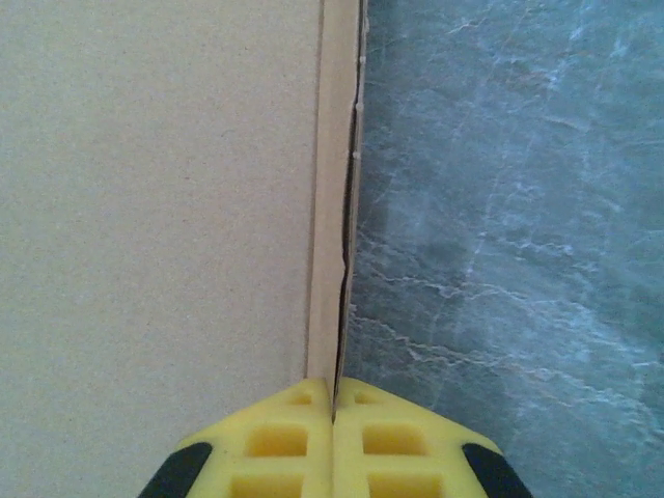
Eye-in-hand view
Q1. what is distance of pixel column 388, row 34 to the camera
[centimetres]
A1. 12.4 centimetres

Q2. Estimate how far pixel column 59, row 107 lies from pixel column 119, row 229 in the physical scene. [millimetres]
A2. 50 millimetres

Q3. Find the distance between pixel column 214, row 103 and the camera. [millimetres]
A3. 129 millimetres

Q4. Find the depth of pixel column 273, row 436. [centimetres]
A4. 7.2 centimetres

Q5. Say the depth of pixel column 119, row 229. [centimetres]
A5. 13.1 centimetres

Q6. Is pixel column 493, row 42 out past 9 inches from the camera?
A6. No

